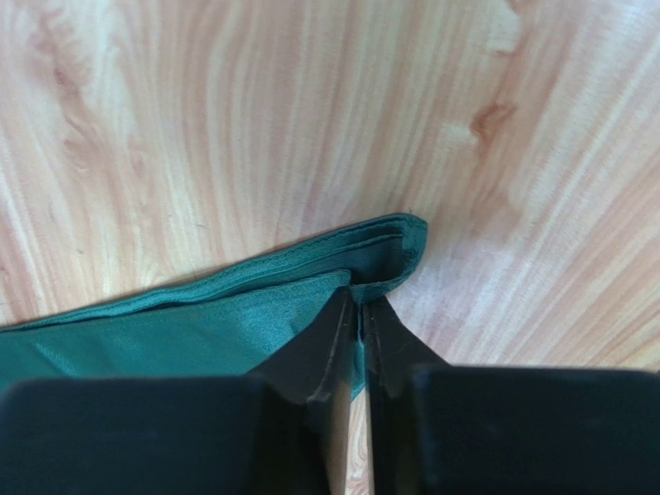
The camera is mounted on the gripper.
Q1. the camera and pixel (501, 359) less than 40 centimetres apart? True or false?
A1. True.

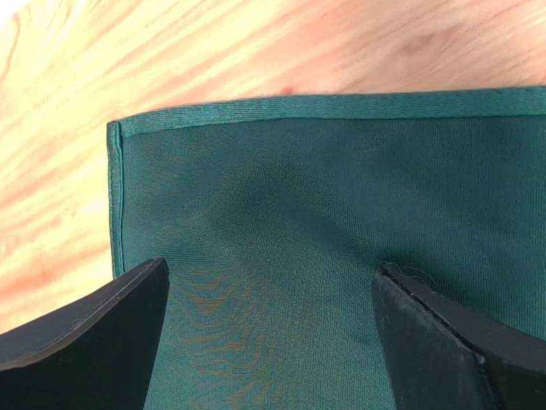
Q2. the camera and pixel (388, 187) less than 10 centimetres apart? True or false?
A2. False.

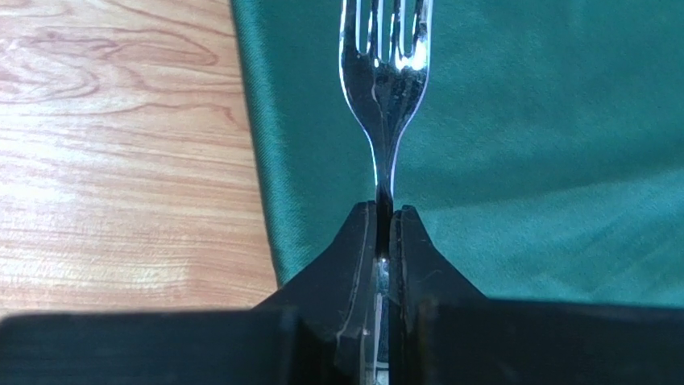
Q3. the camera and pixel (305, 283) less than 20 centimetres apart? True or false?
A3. True.

